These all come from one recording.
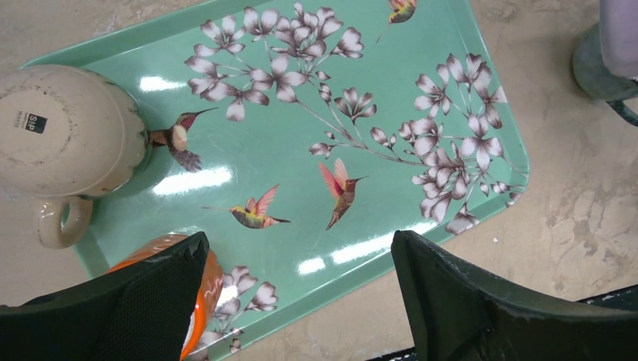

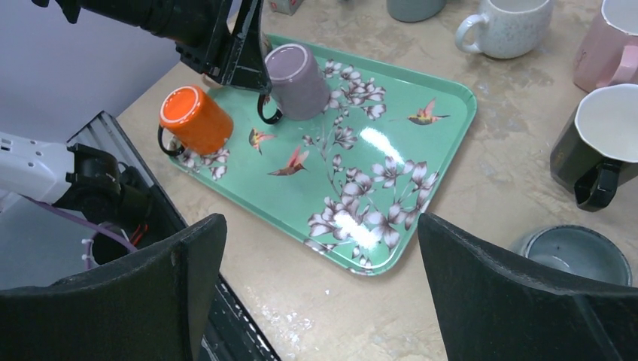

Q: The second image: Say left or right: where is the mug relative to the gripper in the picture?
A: right
